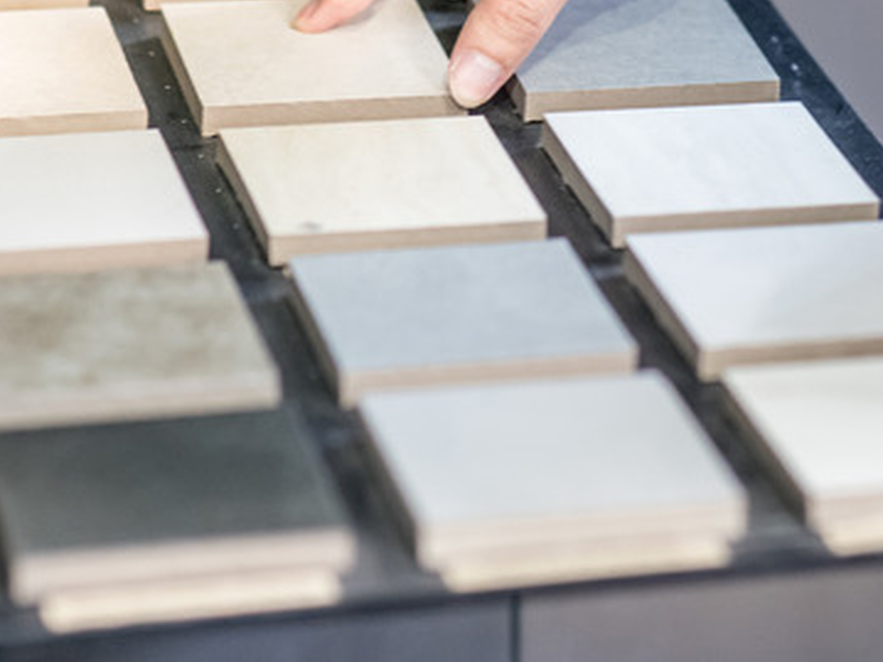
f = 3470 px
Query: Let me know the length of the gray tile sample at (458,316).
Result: Approximately 9.1 centimetres.
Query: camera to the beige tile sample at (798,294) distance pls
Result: Looks like 99.9 centimetres.
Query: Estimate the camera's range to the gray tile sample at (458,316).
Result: Roughly 98.0 centimetres from the viewpoint.
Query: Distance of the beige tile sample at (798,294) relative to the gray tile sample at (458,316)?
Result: I'd say 9.8 centimetres.
